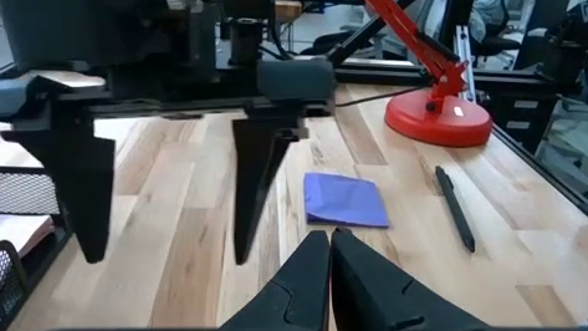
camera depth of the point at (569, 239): 36.5 centimetres
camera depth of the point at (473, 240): 34.9 centimetres
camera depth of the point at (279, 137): 20.7 centimetres
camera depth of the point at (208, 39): 17.0 centimetres
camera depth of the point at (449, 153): 51.0 centimetres
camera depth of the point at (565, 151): 244.4 centimetres
